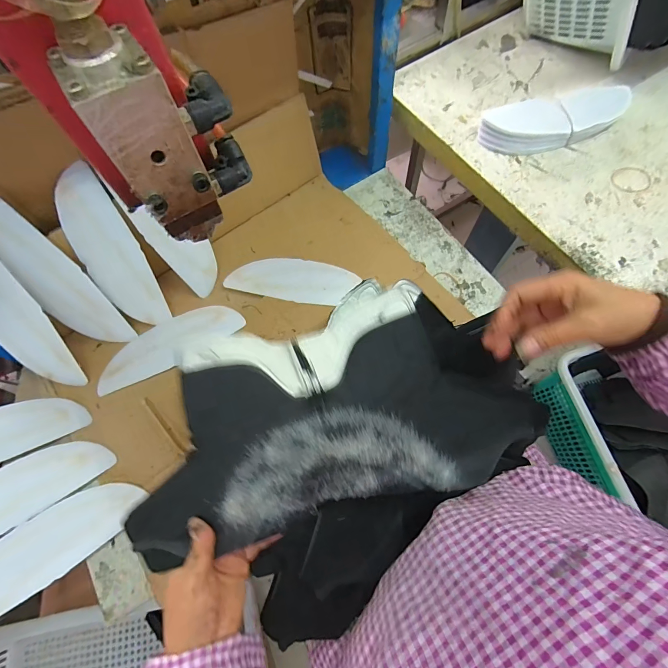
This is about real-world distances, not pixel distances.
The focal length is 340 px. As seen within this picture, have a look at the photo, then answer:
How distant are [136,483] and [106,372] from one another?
15.8cm

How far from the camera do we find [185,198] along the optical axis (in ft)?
0.58

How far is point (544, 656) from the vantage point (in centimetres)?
17.8

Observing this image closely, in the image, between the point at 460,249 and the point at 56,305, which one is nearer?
the point at 56,305

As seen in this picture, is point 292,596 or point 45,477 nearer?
point 292,596

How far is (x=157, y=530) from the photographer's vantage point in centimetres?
31.5

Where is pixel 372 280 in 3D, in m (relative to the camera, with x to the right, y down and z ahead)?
(0.049, -0.069, 0.444)

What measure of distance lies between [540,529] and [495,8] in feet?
2.74

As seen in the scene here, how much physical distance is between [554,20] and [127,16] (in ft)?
2.37

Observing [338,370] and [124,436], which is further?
[124,436]

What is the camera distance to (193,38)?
0.38m

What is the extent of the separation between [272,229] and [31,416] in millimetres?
416

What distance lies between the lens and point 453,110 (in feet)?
1.83

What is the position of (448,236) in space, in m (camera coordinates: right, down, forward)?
(0.182, -0.155, 0.550)

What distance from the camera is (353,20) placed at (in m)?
0.46

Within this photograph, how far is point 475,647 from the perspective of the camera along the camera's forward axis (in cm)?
20.8

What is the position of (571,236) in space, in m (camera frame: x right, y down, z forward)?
(0.318, -0.130, 0.461)

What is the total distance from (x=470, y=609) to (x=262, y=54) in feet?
1.96

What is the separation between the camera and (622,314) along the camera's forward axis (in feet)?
0.94

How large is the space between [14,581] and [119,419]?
189 millimetres

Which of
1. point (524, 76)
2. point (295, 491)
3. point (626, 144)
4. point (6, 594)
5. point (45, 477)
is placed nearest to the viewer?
point (295, 491)

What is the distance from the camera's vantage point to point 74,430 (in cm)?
45.8

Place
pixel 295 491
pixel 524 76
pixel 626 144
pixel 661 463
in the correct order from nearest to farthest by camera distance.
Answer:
pixel 295 491
pixel 626 144
pixel 524 76
pixel 661 463
